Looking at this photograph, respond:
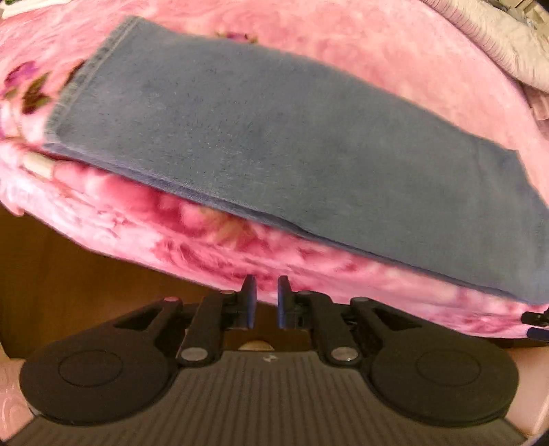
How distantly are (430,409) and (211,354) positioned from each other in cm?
5.7

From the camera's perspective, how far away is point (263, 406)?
0.149 feet

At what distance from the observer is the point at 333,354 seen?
63 millimetres

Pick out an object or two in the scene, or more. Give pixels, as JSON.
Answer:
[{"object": "fluffy pink floral blanket", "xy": [213, 236]}]

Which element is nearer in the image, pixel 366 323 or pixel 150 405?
pixel 150 405

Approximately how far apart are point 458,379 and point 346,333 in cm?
3.8

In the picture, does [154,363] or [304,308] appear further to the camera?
[304,308]

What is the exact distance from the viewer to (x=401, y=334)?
6.8 centimetres

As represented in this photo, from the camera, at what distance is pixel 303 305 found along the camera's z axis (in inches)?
4.19

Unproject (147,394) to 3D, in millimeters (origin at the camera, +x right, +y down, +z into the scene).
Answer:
(-29, 38, 44)

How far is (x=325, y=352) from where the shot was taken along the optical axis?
2.52 inches

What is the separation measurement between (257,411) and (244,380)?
0.01 meters

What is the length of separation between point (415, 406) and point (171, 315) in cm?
8.1

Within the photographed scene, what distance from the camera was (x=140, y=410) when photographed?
39mm

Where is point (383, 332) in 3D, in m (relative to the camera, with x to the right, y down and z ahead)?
(0.034, 0.033, 0.072)

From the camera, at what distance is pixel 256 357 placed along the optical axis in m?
0.06

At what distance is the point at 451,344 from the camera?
0.06 metres

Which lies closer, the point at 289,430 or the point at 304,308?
the point at 289,430
